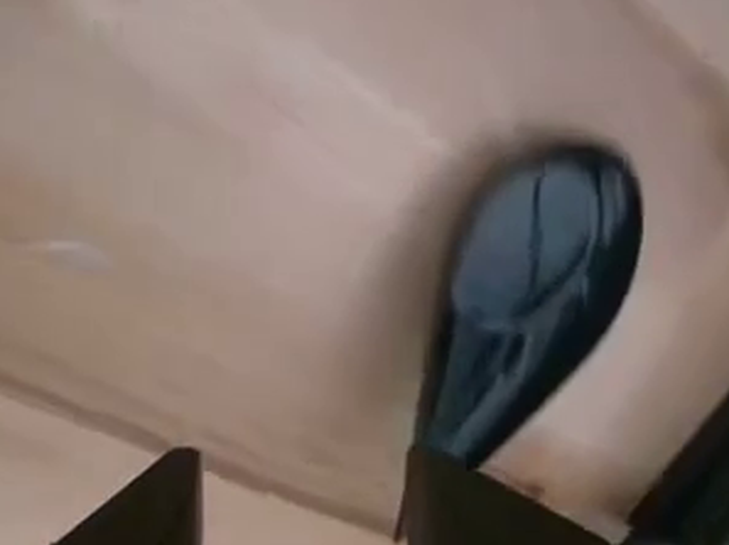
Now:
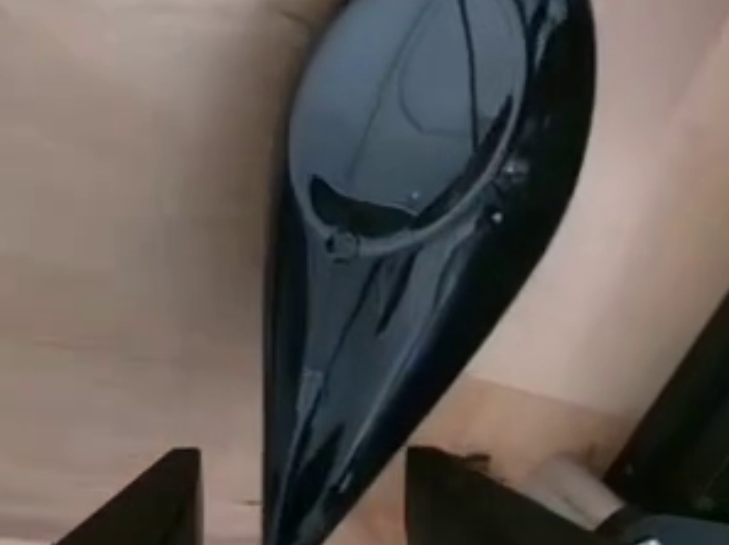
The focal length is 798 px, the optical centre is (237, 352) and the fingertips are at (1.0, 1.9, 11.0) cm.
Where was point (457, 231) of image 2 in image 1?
[544, 322]
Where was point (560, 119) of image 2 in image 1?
[616, 261]
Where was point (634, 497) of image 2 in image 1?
[647, 530]
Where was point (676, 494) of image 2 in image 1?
[679, 537]
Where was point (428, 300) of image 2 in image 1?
[520, 363]
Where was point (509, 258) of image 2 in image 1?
[572, 345]
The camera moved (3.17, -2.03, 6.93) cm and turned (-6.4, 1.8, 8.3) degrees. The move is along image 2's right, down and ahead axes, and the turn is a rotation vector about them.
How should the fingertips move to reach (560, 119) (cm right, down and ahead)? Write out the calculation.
In image 1: (616, 261)
Lens distortion: small, but the shift is too small to rely on once the turn is undone
Depth ~ 11.2 cm
Right of the camera = (x - centre x) * depth / focal length = (560 - 237) * 11.2 / 798 = 4.5 cm
Down from the camera = (y - centre y) * depth / focal length = (119 - 352) * 11.2 / 798 = -3.3 cm
From the fingertips = (right, down, depth) - fingertips = (4.5, -3.3, 11.2) - (1.0, 1.9, 11.0) = (3.5, -5.2, 0.2) cm
Between the fingers? no
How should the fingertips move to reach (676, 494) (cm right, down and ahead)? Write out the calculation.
In image 1: (679, 537)
Lens distortion: small
With the camera's turn undone = (679, 537) rotated by (6.4, -1.8, -8.3) degrees = (656, 382)
Parallax in y = 382 - 494 = -112 px
Pixels from centre = 382 - 352 = 30 px
Depth = (focal length * move down - pixels from centre * move ahead) / parallax = (798 * (-2.03) - 30 * 6.93) / (-112) = (-1619.94 - 207.9) / (-112) = -1827.84 / (-112) = 16.3 cm
Right of the camera = (x - centre x) * depth / focal length = (676 - 237) * 16.3 / 798 = 9.0 cm
Down from the camera = (y - centre y) * depth / focal length = (494 - 352) * 16.3 / 798 = 2.9 cm
From the fingertips = (right, down, depth) - fingertips = (9.0, 2.9, 16.3) - (1.0, 1.9, 11.0) = (8.0, 1.0, 5.3) cm
Between the fingers? no
